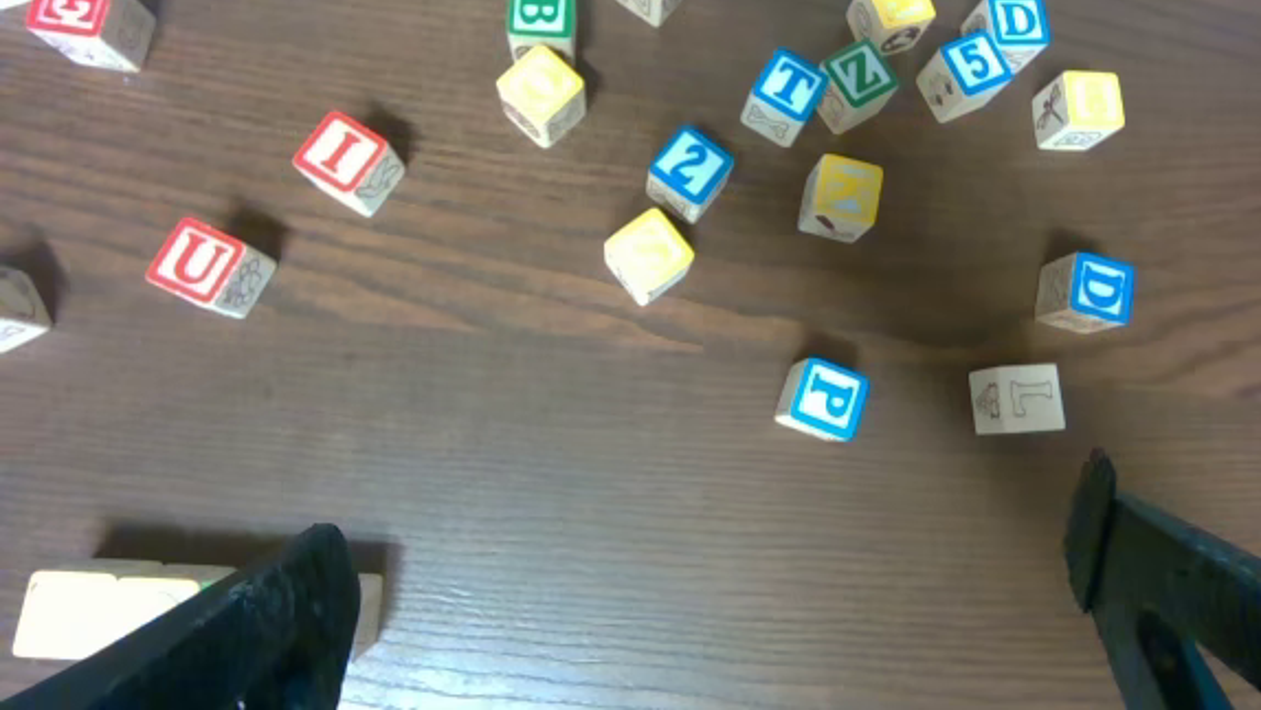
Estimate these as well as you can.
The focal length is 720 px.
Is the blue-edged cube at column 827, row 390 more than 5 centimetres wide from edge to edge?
No.

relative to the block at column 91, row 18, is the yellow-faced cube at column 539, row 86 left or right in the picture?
Right.

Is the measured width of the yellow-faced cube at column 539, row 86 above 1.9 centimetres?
Yes.

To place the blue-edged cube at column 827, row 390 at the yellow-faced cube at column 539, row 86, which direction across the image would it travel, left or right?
Left.

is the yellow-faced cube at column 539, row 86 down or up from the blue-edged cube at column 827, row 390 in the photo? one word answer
Up.

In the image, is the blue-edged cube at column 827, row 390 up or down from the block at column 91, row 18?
Down.

